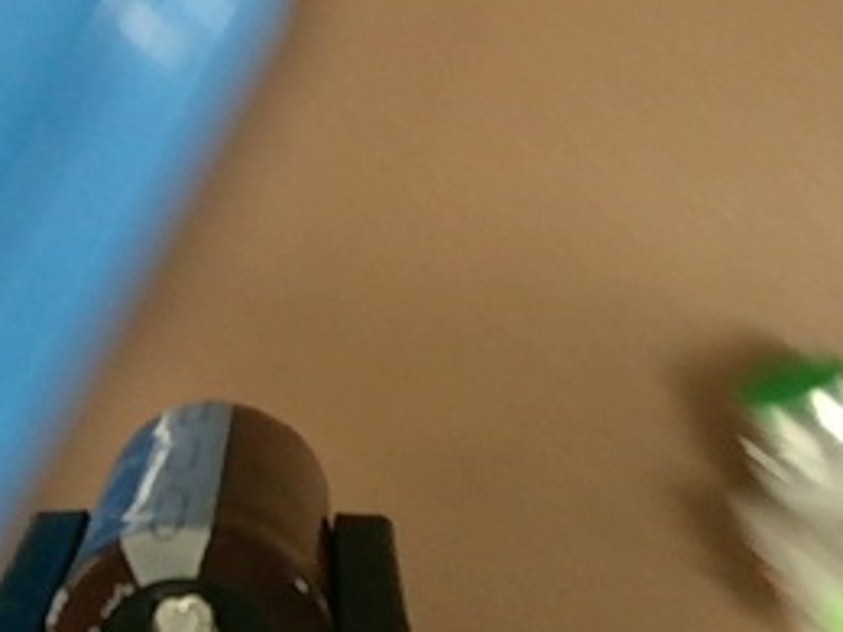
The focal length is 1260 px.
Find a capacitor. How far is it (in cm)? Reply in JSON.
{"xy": [192, 617], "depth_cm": 12.8}
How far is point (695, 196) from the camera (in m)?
0.281
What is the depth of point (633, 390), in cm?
28.4
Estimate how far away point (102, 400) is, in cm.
27.6
